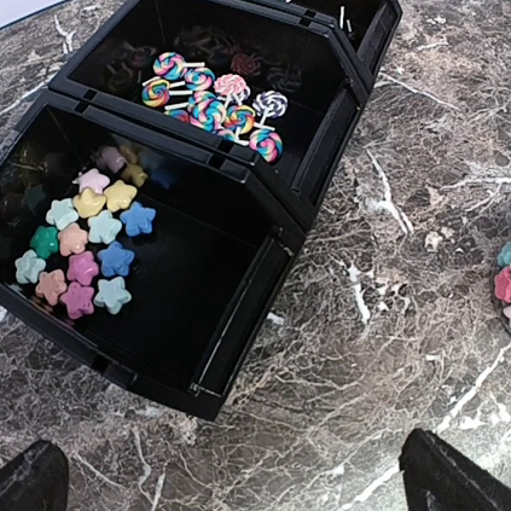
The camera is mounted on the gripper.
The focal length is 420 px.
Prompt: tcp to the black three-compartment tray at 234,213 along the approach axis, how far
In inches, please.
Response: 6.4 inches.

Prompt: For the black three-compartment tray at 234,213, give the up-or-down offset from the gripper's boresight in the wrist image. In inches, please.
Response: Up by 0.3 inches.

